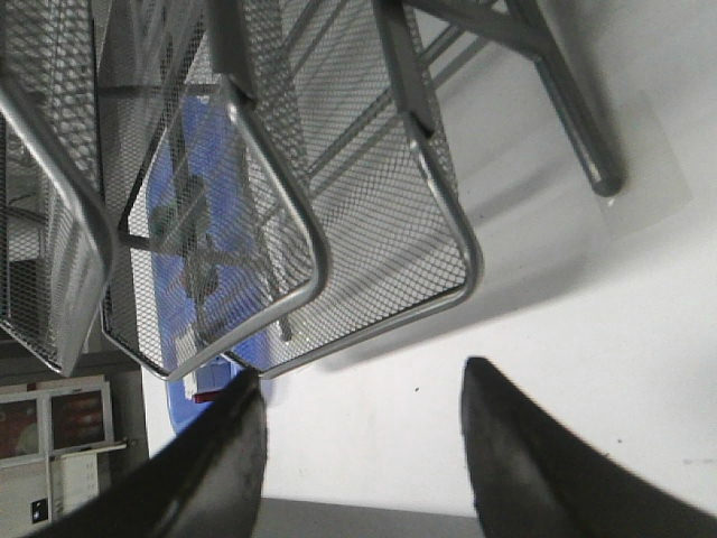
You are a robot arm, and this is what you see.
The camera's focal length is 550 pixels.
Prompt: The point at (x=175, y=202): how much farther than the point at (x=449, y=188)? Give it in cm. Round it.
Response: 15 cm

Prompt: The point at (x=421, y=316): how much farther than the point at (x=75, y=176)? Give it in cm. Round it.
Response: 10 cm

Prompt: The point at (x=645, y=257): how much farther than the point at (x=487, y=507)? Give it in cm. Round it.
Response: 9 cm

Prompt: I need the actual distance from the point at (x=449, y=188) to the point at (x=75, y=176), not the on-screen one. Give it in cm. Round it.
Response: 11 cm

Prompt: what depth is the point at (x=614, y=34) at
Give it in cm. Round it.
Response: 20 cm

